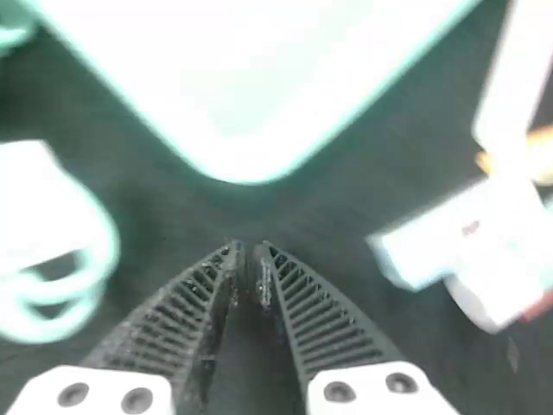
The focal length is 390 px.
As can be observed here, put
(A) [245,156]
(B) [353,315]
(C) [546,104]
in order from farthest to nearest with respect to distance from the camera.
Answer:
(C) [546,104]
(A) [245,156]
(B) [353,315]

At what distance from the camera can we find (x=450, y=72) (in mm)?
159

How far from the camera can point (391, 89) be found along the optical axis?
0.155 m

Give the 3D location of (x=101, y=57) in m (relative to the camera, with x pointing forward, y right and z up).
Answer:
(0.127, -0.055, 0.047)

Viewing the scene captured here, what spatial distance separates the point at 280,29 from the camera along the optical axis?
0.147 m

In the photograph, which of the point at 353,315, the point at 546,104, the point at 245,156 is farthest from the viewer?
the point at 546,104

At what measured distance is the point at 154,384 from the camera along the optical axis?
74mm

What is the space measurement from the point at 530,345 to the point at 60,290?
0.176 meters

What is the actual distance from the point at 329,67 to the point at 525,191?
0.085 metres

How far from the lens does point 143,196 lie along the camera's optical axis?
0.136 meters

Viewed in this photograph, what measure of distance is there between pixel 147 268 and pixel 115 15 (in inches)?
3.47

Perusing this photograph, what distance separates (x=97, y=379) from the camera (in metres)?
0.075

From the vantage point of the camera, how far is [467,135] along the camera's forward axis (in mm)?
159

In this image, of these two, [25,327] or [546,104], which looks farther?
[546,104]

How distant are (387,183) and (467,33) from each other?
2.85 inches

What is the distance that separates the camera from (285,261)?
0.123 meters

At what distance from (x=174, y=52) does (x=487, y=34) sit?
12.8cm

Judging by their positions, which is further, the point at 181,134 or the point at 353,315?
the point at 181,134

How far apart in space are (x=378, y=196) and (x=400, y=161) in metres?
0.017

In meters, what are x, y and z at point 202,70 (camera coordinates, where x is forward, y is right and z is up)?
(0.141, -0.024, 0.047)

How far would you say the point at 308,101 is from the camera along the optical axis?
137mm

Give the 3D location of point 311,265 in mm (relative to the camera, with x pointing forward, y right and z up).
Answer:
(145, 15, -23)

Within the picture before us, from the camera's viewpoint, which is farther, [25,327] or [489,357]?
[489,357]
